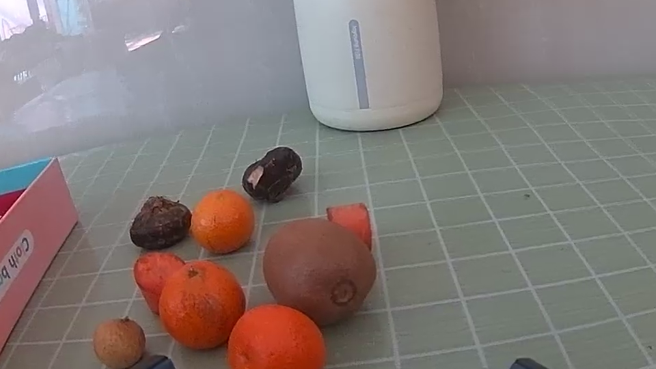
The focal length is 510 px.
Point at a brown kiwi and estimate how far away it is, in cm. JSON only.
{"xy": [319, 268], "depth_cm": 21.4}
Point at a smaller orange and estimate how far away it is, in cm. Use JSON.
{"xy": [273, 349], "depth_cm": 18.3}
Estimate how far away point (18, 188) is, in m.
0.345
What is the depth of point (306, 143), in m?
0.424
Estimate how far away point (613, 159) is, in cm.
33.5
